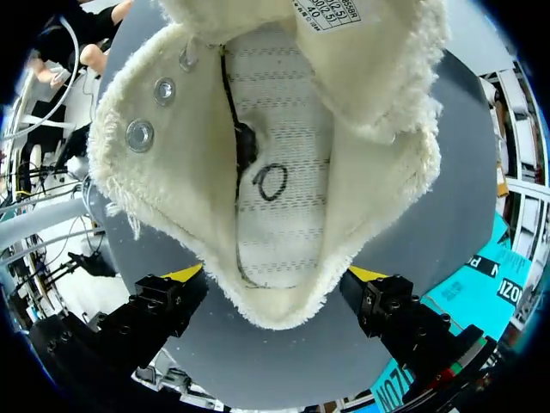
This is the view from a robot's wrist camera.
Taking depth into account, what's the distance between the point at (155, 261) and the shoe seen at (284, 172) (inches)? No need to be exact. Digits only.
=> 6
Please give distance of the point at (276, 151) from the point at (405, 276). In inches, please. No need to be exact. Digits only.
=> 8
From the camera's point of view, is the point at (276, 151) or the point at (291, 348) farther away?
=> point at (291, 348)
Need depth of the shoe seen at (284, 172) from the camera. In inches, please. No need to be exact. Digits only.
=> 5
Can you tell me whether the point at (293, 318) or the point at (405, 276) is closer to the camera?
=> point at (293, 318)
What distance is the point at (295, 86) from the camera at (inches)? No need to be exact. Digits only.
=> 5
